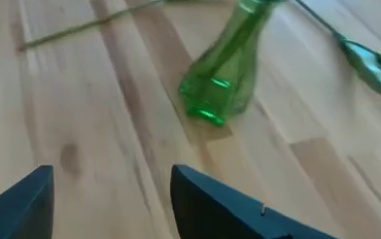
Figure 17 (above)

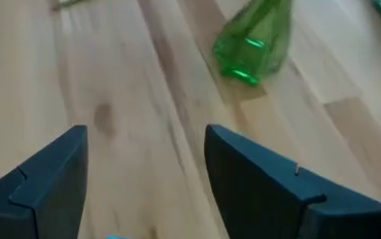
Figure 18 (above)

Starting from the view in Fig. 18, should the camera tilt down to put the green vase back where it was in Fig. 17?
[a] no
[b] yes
[a]
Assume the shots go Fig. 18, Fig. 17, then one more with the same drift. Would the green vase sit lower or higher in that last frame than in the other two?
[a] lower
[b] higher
[a]
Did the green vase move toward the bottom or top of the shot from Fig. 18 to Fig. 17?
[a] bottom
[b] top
[a]
